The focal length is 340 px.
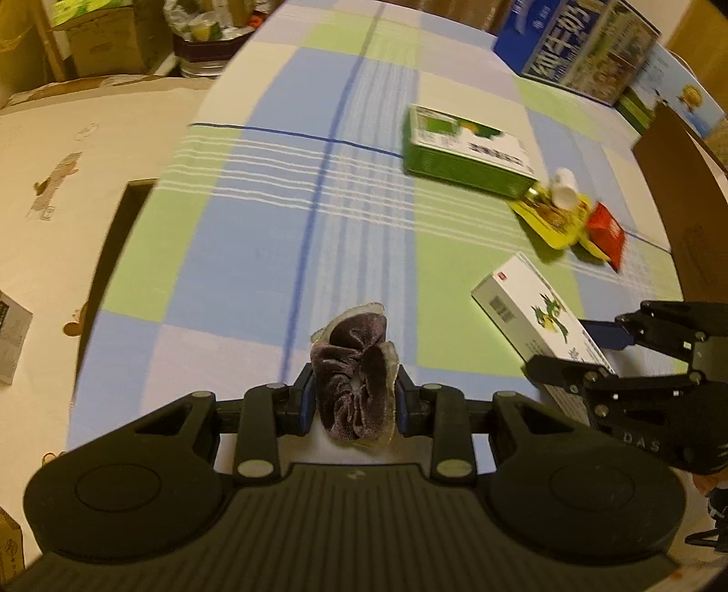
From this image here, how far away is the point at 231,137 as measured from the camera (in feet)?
0.807

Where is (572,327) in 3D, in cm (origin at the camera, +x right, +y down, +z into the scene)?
(14.1, 2.5, 18.9)

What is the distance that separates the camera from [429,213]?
0.244 m

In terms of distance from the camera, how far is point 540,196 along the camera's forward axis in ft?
0.897

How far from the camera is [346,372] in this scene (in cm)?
13.8

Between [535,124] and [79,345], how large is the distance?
1.944ft

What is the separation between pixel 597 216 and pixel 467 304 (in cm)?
18.0

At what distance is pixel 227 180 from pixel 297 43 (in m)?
0.245

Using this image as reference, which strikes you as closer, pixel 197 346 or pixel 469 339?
pixel 197 346

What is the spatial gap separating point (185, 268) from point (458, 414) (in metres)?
0.177

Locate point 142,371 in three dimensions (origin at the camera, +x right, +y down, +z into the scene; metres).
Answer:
(-0.119, 0.046, 0.159)

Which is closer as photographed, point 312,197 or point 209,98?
point 312,197

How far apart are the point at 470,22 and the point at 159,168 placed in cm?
137.6

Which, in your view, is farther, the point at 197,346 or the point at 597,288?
the point at 597,288

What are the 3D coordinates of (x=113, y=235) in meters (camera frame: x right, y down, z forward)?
(-0.306, -0.068, 0.347)

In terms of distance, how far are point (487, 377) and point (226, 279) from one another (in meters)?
0.170

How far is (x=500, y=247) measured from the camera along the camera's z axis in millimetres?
243

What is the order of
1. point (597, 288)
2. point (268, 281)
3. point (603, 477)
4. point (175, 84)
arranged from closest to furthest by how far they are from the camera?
1. point (603, 477)
2. point (268, 281)
3. point (597, 288)
4. point (175, 84)

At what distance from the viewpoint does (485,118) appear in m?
0.322

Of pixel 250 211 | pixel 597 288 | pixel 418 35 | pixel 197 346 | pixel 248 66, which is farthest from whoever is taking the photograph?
pixel 418 35

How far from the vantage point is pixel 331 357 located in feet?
0.461

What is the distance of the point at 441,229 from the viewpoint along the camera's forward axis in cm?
24.0

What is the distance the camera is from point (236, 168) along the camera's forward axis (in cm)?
23.3
